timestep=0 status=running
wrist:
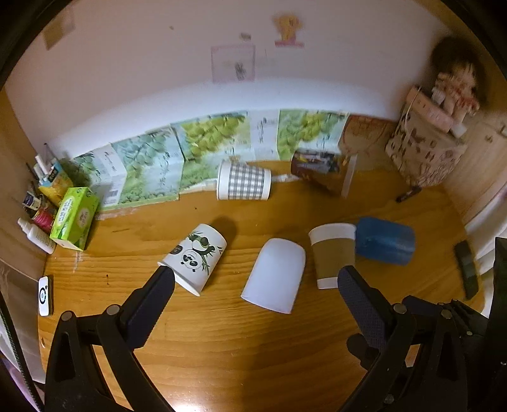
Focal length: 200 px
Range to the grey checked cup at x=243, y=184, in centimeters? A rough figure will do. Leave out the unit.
31
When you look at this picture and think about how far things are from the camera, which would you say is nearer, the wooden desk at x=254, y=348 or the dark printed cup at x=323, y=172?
wooden desk
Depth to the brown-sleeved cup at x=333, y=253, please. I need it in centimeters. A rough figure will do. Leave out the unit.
24
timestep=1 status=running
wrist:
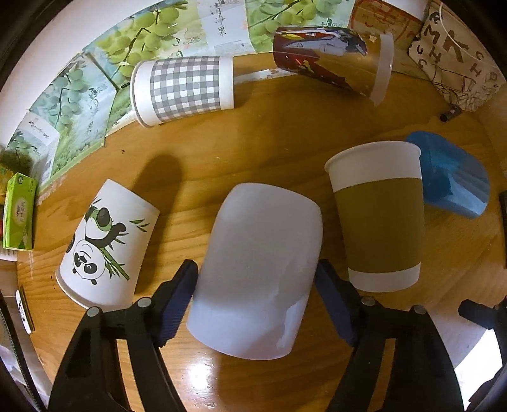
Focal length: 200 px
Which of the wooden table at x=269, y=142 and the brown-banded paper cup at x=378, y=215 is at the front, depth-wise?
brown-banded paper cup
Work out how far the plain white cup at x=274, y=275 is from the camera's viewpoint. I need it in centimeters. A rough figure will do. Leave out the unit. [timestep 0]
23
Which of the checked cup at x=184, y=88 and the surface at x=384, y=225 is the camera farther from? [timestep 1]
checked cup at x=184, y=88
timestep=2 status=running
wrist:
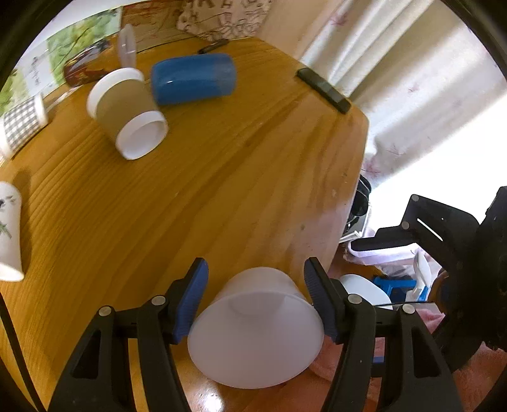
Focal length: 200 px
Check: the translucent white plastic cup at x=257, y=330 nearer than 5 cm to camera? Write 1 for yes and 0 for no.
0
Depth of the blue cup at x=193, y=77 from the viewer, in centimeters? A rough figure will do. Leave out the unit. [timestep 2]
19
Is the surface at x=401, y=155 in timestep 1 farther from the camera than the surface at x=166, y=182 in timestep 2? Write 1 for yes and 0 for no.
0
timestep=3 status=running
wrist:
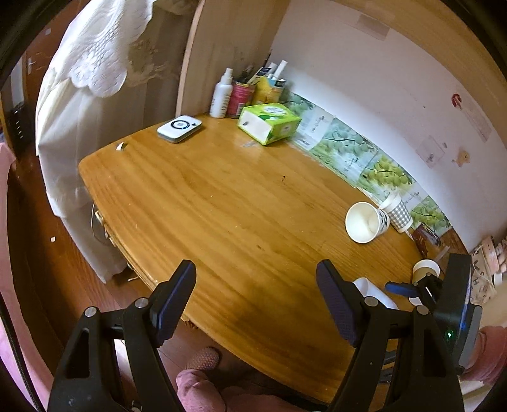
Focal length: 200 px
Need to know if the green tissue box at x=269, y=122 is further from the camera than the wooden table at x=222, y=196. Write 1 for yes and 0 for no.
1
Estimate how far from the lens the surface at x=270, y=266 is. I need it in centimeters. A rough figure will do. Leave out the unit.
25
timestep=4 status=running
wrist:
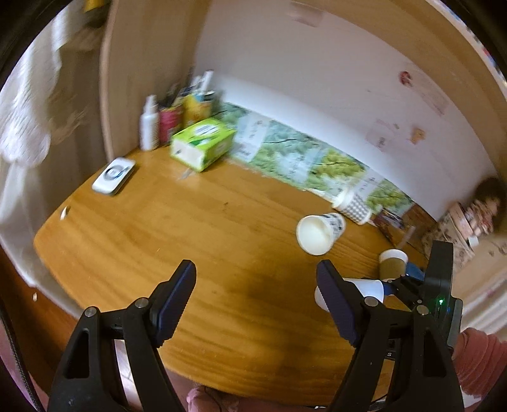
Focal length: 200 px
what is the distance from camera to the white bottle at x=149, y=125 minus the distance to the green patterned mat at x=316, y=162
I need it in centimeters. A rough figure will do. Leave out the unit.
-17
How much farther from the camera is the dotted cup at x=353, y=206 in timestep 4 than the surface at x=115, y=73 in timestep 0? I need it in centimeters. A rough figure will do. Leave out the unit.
21
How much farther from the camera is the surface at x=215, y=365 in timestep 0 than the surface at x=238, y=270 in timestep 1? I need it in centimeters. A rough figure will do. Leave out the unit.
12
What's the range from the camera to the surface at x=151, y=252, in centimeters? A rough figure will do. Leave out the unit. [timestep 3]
21
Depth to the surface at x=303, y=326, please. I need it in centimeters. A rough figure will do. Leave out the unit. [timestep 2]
8
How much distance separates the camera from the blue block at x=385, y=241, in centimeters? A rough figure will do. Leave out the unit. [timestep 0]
25
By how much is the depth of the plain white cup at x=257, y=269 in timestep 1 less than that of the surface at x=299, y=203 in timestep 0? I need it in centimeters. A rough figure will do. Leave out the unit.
26
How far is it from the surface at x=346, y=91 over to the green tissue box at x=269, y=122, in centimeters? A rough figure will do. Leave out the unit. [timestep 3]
26
